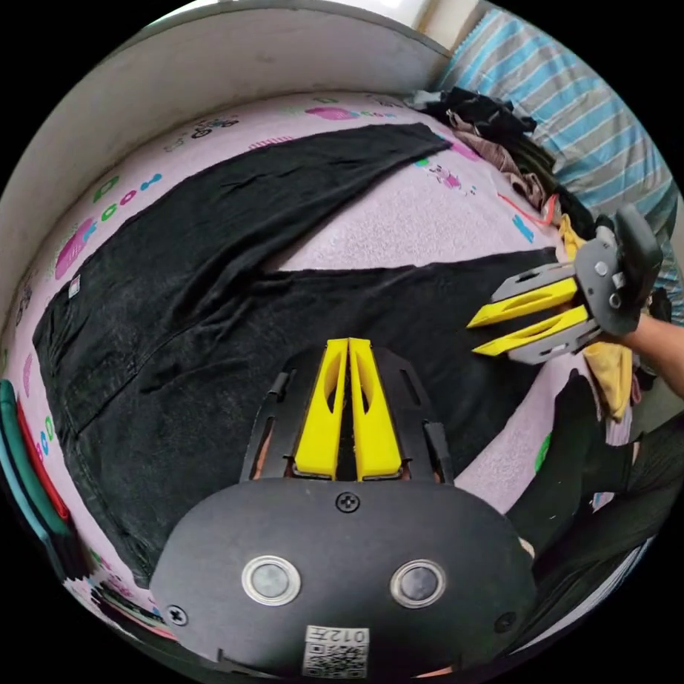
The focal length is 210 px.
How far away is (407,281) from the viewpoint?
0.908 feet

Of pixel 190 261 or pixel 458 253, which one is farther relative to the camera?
pixel 458 253

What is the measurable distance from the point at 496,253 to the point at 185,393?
58.0 centimetres

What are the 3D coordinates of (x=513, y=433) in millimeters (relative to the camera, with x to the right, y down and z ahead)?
(274, 145, 246)

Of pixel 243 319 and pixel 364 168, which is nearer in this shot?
pixel 243 319

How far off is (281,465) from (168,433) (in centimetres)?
21.6

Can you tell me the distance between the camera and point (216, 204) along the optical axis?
267 mm

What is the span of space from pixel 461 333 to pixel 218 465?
0.342m

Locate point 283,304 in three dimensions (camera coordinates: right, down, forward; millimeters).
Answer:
(-69, -44, 238)

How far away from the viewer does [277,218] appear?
268 millimetres

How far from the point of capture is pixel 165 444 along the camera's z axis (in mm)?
168

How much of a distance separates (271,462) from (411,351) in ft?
0.716

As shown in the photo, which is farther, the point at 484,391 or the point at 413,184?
the point at 413,184

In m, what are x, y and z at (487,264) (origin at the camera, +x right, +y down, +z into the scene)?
(0.279, -0.150, 0.329)

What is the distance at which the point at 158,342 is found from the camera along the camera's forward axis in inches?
7.59

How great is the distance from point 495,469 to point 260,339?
1.222 ft

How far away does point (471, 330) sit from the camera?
0.270 metres

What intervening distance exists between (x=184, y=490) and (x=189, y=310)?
0.210 meters

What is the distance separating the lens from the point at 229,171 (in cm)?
29.4

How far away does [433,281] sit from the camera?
0.286m

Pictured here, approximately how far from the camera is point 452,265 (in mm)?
306
